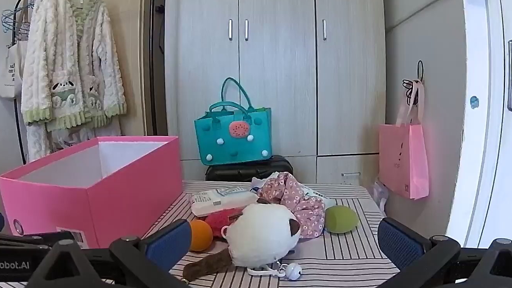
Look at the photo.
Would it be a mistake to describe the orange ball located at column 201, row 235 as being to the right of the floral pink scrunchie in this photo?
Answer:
Yes
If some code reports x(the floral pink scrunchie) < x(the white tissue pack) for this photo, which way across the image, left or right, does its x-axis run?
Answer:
Left
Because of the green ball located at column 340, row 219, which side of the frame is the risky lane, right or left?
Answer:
Right
